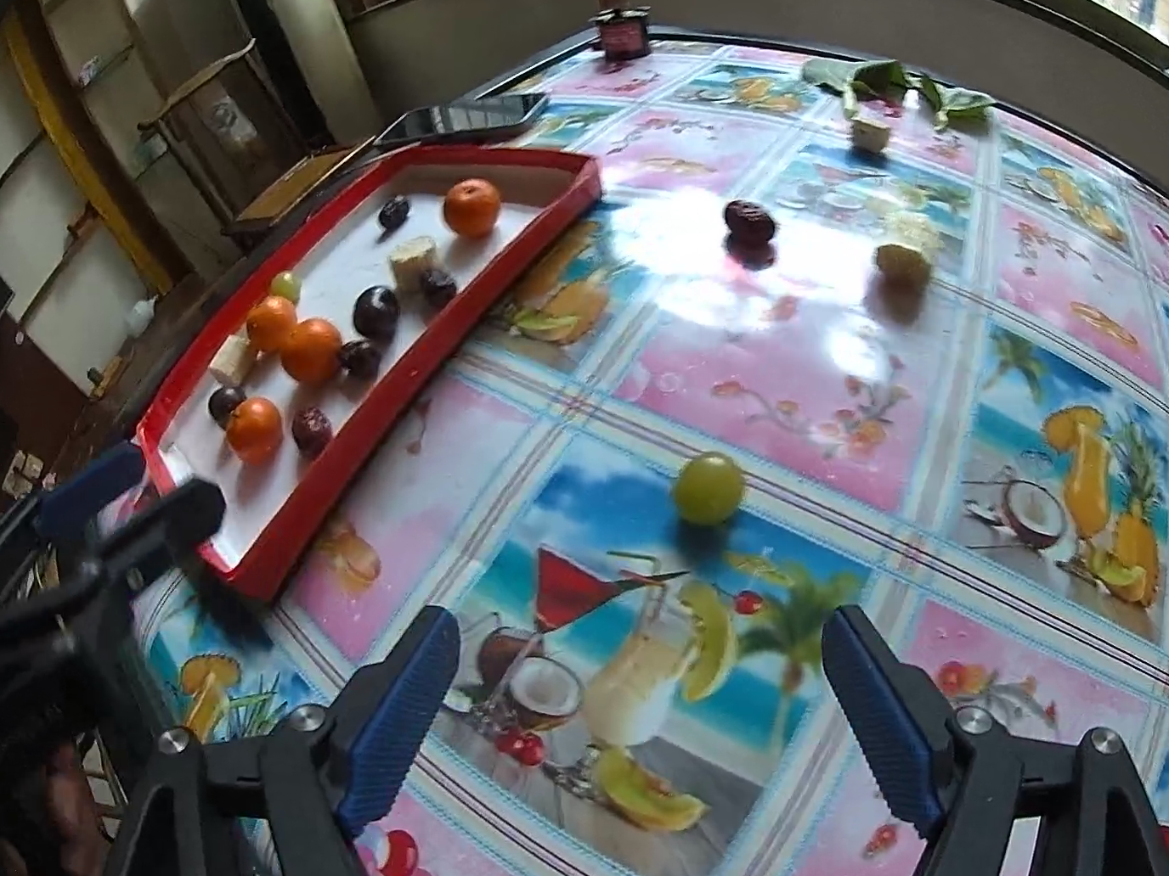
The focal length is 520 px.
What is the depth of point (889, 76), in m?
0.329
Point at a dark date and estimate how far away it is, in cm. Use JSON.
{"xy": [747, 218], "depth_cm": 23.4}
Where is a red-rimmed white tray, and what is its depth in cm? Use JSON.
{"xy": [406, 357], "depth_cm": 20.3}
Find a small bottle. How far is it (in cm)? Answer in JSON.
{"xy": [621, 25], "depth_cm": 40.8}
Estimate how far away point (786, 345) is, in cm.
21.4
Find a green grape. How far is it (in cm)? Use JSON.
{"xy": [706, 491], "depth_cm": 16.9}
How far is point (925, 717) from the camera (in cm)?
6.9
